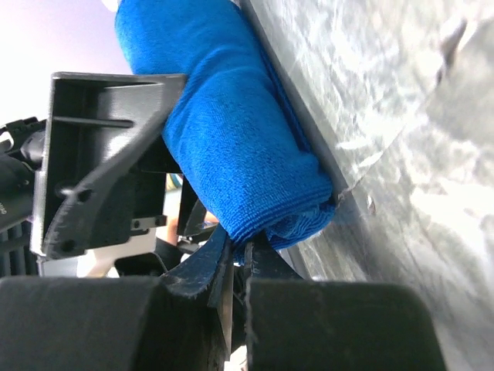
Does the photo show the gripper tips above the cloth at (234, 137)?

no

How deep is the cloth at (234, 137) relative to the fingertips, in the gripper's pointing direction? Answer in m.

0.009 m

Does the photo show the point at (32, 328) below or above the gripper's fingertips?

below

